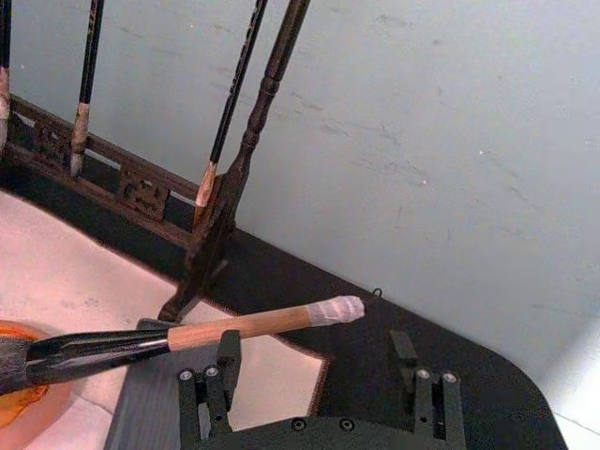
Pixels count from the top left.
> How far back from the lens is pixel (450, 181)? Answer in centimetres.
Close to 40.3 centimetres.
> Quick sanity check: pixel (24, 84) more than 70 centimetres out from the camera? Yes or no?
No
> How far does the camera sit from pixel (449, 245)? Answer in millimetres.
It's about 428 millimetres away.
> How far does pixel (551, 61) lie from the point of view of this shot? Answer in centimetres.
Its depth is about 34.0 centimetres.
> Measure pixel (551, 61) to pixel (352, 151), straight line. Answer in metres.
Around 0.204 metres, point to point.
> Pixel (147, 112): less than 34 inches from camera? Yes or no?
Yes
